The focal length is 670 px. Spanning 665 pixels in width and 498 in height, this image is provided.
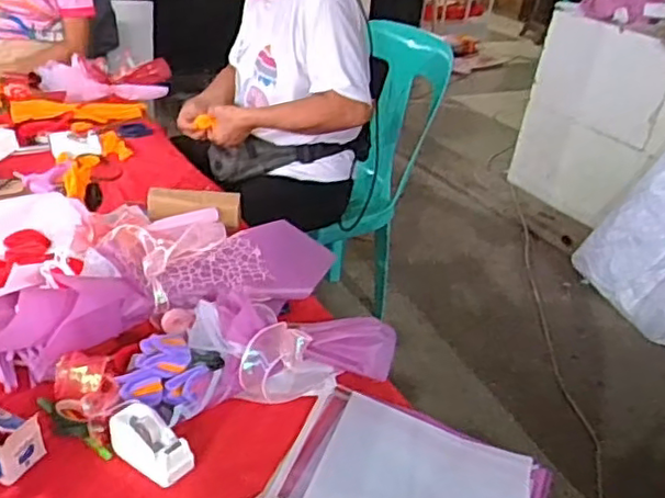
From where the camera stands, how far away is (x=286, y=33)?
4.752 ft

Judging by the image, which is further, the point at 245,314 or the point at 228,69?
the point at 228,69

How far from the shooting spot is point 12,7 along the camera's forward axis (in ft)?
6.727

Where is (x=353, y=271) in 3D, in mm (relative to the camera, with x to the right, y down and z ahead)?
(68, 79, 2252)

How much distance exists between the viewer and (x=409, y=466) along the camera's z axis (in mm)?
800

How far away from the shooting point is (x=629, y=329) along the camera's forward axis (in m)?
2.202

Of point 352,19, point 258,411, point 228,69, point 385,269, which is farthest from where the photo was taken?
point 385,269

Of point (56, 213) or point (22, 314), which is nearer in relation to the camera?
point (22, 314)

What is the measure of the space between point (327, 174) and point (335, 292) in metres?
0.585

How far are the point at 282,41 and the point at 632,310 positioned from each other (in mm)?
1489

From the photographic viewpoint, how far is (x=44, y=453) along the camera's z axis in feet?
2.460

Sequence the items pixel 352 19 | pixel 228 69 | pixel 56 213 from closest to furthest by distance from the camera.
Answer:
1. pixel 56 213
2. pixel 352 19
3. pixel 228 69

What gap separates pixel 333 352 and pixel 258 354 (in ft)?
0.493

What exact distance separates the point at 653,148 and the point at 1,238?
244.7cm

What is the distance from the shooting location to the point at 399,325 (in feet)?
6.484

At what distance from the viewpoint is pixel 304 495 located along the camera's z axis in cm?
75.8

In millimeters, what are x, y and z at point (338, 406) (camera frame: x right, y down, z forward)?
(7, 209, 874)

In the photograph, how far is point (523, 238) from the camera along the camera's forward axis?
2.709m

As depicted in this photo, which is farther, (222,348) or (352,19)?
(352,19)

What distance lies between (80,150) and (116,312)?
0.746 meters

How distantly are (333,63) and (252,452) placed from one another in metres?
0.861

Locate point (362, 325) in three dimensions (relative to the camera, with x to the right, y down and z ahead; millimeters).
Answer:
(42, 110, 958)

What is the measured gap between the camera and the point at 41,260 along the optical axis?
0.892 m
